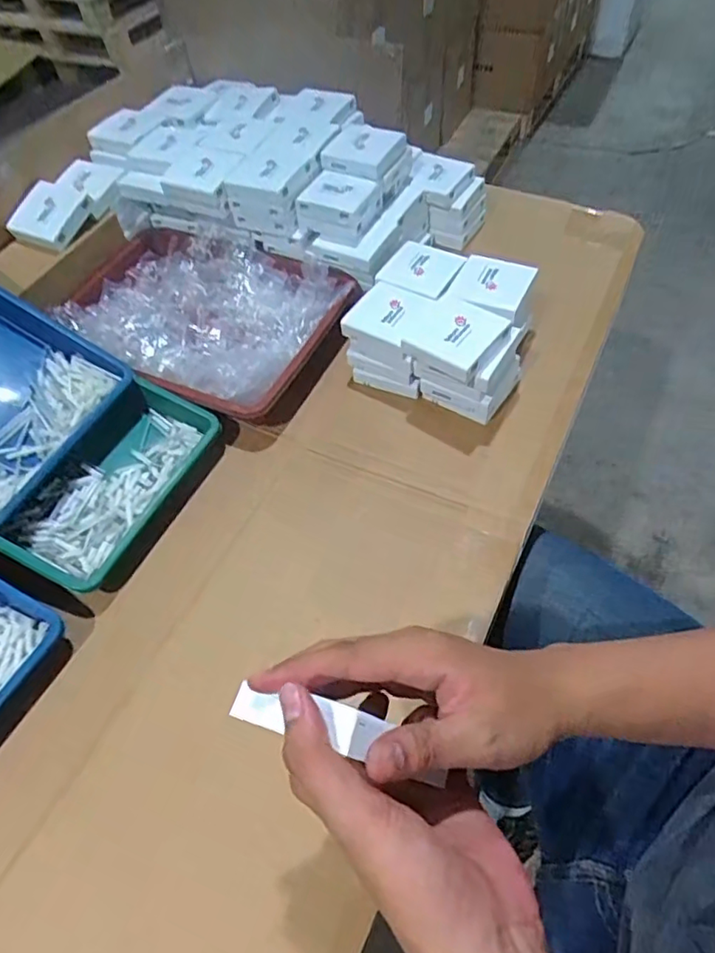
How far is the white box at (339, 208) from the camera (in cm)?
75.8
